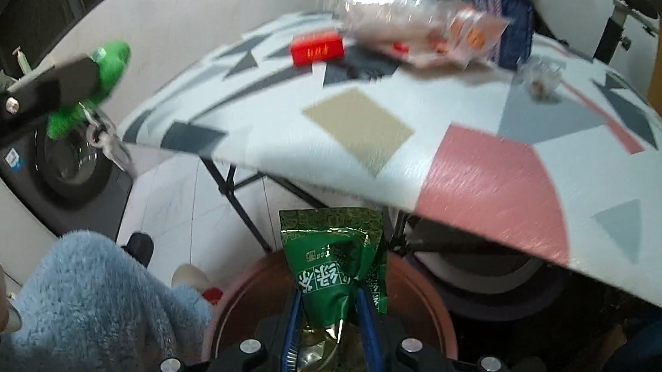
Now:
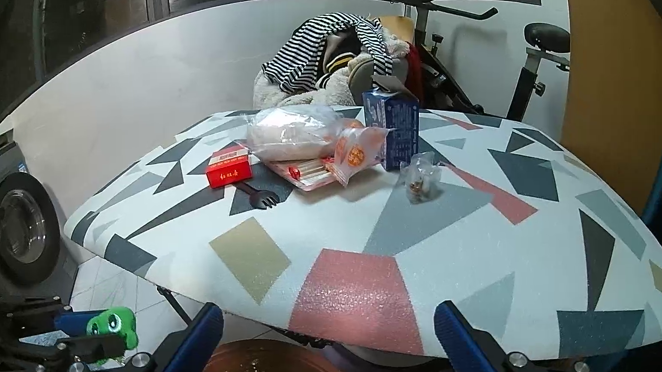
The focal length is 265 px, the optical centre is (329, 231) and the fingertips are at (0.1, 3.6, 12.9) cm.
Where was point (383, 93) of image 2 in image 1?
out of view
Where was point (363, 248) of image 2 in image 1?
[496, 131]
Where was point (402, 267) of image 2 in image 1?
[543, 159]
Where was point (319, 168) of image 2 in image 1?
[427, 50]
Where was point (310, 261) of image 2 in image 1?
[438, 133]
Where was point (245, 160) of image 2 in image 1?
[336, 39]
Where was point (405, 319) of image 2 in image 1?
[554, 216]
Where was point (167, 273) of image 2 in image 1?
[242, 146]
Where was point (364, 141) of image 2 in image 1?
[483, 27]
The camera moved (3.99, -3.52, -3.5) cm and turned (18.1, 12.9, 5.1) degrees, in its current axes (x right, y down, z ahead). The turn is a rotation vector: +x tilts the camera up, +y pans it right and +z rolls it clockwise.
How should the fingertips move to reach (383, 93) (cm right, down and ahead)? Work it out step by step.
Match in image 1: out of view, so can't triangulate
Depth ≈ 27.4 cm
Right of the camera ≈ 6.2 cm
Down from the camera ≈ -16.1 cm
Offset = (right, down, depth) - fingertips = (6.2, -16.1, 27.4) - (0.1, 3.6, 12.9) = (6.1, -19.7, 14.5) cm
Is that point where the fingertips would close? no
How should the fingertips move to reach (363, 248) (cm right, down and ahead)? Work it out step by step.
Match in image 1: (496, 131)
Lens distortion: too large to triangulate
Depth ≈ 19.8 cm
Right of the camera = (x - centre x) × depth / focal length = (363 - 329) × 19.8 / 265 = 2.5 cm
Down from the camera = (y - centre y) × depth / focal length = (248 - 231) × 19.8 / 265 = 1.3 cm
Offset = (right, down, depth) - fingertips = (2.5, 1.3, 19.8) - (0.1, 3.6, 12.9) = (2.4, -2.3, 6.9) cm
Is that point where the fingertips would close? no
